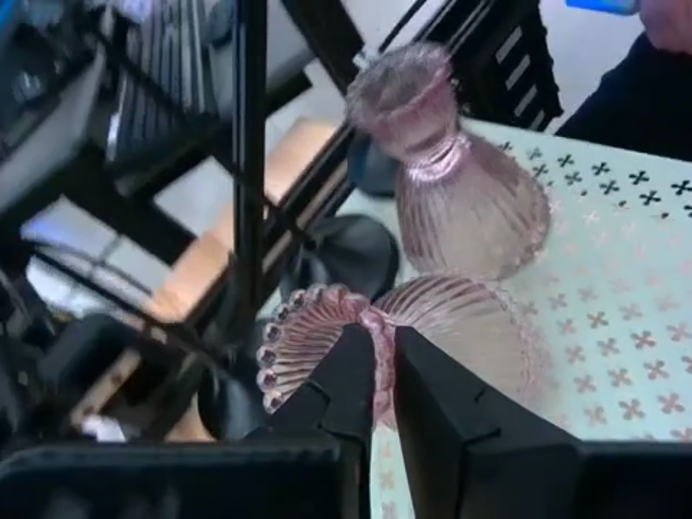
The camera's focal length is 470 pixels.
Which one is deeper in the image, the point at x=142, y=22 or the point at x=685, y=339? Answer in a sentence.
The point at x=142, y=22 is further away.
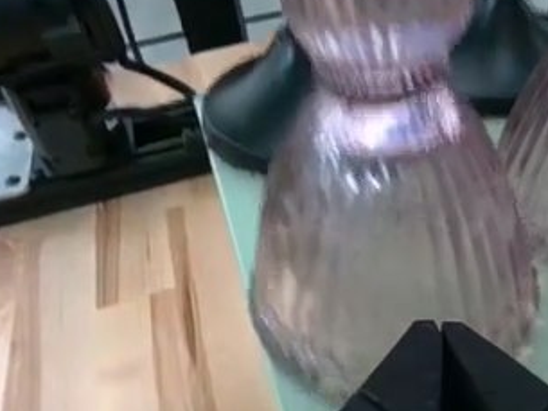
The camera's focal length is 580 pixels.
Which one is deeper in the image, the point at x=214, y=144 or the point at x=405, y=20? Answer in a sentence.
The point at x=214, y=144 is further away.
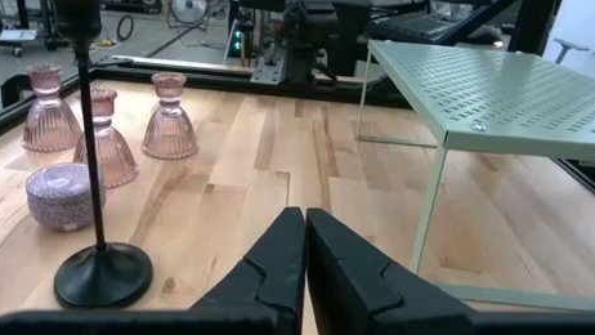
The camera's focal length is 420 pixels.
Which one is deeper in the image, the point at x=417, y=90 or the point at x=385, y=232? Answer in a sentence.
The point at x=385, y=232 is further away.
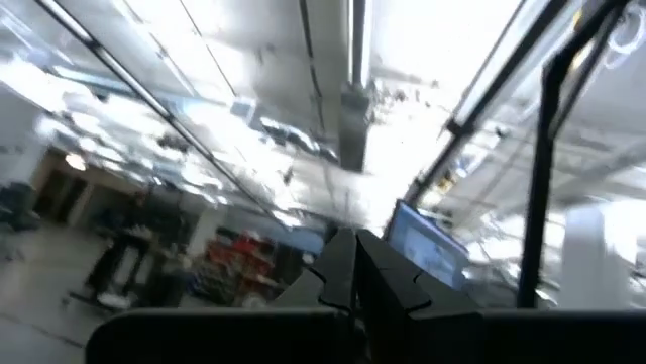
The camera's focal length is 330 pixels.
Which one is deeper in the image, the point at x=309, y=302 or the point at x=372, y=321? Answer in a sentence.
The point at x=372, y=321 is further away.
